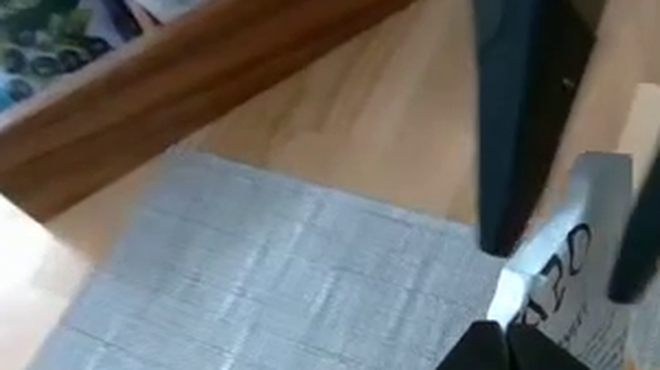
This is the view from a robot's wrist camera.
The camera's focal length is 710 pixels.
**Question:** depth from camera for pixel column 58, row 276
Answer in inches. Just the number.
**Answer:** 11.7

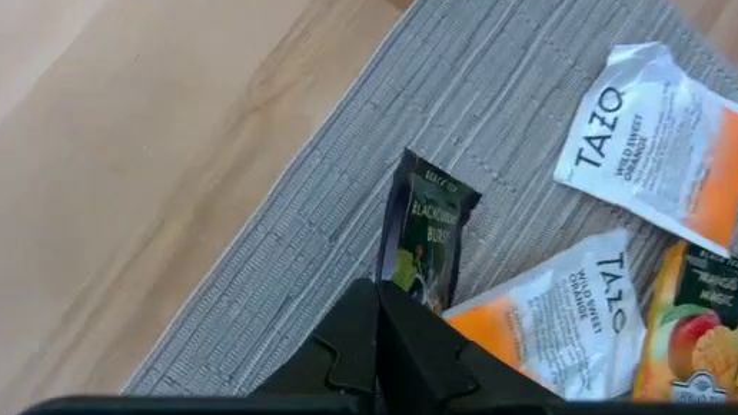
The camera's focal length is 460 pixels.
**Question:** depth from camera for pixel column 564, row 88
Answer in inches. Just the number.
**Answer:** 7.1

